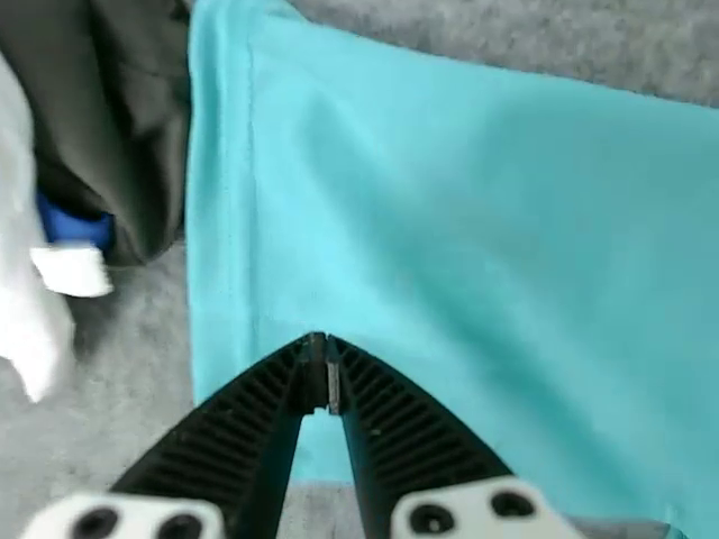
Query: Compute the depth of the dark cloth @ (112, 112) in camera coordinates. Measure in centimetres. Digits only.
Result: 13.3
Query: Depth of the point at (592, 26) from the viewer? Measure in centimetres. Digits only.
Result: 13.1
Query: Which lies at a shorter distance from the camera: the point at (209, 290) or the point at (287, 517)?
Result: point at (209, 290)
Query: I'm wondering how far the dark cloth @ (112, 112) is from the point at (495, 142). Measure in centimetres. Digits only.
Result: 10.1
